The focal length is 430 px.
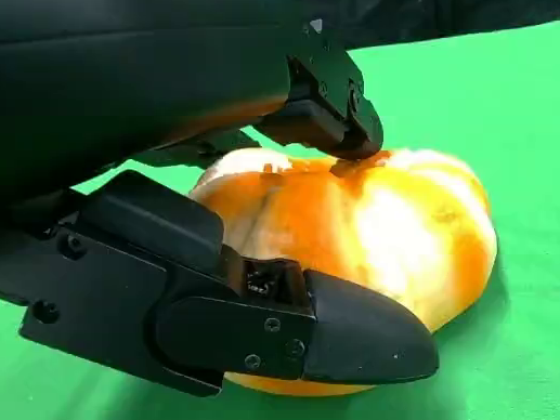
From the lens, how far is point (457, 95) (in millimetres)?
268

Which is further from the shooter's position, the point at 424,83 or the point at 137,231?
the point at 424,83

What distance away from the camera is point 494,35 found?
36.8 cm

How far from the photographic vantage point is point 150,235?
7.6cm

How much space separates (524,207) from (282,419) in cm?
11.6

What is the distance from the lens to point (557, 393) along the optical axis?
93 millimetres

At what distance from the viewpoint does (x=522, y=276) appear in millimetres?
126

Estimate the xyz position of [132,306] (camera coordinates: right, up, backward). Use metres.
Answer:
(-0.025, -0.017, -0.073)

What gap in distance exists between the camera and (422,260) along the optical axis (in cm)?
10.9

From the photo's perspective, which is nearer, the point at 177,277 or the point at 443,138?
the point at 177,277

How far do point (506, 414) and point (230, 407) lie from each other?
0.226 ft

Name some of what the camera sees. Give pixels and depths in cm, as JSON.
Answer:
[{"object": "bread", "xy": [401, 232], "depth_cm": 11.3}]

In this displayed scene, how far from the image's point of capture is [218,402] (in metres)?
0.117

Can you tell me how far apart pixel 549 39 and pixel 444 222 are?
298 mm

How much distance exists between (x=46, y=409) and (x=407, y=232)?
0.121 m

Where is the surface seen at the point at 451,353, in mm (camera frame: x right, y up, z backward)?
(45, -38, -110)

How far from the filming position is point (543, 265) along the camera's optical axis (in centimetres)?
12.7

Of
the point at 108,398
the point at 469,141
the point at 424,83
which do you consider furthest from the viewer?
the point at 424,83
